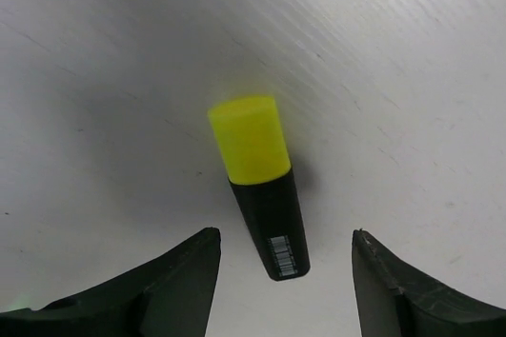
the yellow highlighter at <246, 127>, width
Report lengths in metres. 0.026 m.
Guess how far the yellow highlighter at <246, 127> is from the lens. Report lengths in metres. 0.143 m.
